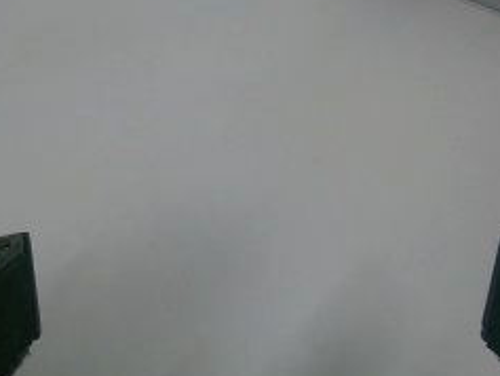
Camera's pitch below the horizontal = 48 deg
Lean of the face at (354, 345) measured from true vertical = 90 deg
